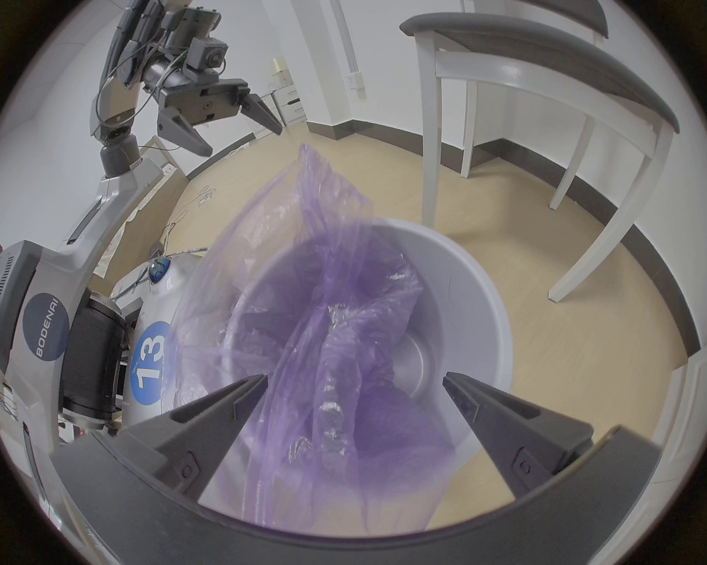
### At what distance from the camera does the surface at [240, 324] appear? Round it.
about 6 in

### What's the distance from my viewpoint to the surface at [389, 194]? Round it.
about 23 in

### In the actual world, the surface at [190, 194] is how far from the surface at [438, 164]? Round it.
about 83 in

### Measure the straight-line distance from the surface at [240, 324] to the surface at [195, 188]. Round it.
about 83 in

